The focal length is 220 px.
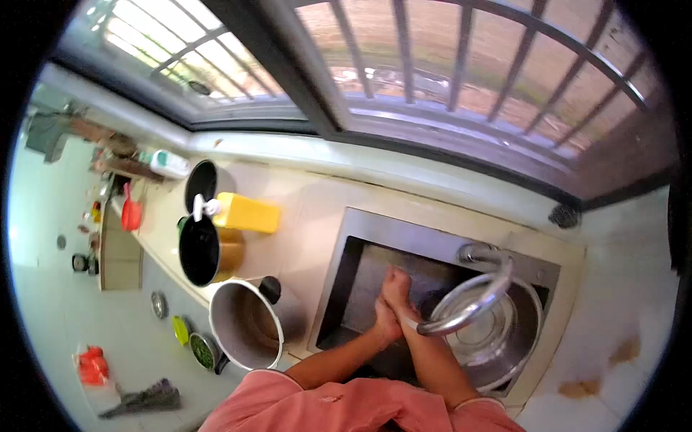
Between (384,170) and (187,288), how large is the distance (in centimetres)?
87.9

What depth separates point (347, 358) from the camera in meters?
0.401

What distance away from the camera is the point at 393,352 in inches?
20.98

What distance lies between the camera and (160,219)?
0.870m

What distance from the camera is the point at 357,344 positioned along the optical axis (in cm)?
43.8

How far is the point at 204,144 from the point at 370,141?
0.717m

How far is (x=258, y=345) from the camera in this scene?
54.8 centimetres

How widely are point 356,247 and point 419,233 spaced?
264 mm

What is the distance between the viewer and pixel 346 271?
0.772 meters

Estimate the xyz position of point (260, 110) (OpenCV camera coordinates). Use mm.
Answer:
(-316, -389, 676)

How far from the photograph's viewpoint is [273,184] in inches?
26.30

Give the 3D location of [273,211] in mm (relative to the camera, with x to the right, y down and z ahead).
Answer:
(-206, -23, 584)

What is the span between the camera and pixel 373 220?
0.582m

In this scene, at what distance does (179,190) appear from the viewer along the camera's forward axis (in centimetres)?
83.0

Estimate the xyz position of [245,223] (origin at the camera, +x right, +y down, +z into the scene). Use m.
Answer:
(-0.256, 0.010, 0.507)
